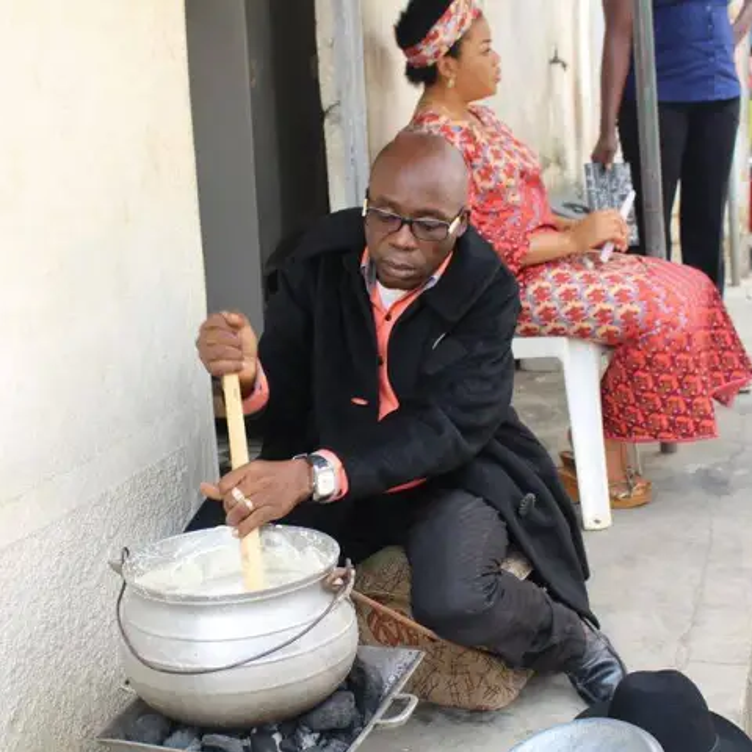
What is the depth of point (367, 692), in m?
2.37
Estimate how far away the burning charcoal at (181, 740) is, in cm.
215.0
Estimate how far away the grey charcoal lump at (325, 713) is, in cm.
220.3
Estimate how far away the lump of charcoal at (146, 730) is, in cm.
218.9
